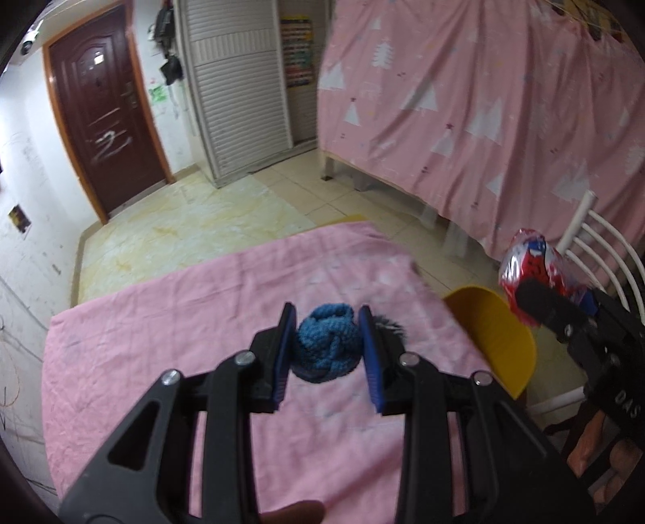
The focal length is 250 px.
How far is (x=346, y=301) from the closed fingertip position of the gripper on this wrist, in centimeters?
11.9

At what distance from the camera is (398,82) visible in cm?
101.7

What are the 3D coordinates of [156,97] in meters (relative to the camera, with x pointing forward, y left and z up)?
(1.458, 1.486, 1.377)

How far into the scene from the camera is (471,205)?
1009mm

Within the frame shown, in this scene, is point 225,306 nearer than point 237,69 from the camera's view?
Yes

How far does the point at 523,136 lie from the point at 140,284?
1.262m

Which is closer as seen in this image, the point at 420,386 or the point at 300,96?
the point at 420,386

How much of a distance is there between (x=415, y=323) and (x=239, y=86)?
1.952 m

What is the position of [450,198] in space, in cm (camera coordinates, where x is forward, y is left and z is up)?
(108.3, -60.7, 27.2)

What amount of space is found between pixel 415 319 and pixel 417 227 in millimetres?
1319

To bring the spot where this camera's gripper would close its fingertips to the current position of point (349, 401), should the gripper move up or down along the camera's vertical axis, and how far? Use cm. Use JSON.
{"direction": "down", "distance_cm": 8.7}

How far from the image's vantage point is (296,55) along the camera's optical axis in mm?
1588

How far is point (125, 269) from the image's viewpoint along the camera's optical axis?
131.3cm

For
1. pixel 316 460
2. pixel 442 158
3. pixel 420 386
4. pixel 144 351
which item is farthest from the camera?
pixel 442 158

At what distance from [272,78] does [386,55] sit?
3.353 feet

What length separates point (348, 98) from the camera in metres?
1.266

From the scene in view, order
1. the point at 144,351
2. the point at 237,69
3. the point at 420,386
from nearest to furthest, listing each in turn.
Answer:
1. the point at 420,386
2. the point at 144,351
3. the point at 237,69

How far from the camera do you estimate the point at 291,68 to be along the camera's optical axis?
1.653 meters

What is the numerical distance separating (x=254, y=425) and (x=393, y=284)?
194 millimetres

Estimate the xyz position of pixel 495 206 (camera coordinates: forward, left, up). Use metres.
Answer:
(0.911, -0.758, 0.214)

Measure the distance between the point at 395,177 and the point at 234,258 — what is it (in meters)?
1.216

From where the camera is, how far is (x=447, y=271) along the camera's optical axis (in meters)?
1.206

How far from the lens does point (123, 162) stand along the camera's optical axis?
5.259 ft

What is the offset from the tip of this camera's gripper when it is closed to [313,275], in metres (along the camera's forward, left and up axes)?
(0.143, 0.014, 0.012)

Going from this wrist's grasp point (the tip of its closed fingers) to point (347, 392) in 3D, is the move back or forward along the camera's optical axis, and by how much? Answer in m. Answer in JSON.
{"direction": "forward", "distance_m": 0.055}

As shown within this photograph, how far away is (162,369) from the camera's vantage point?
0.639 ft

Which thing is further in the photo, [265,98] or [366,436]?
[265,98]
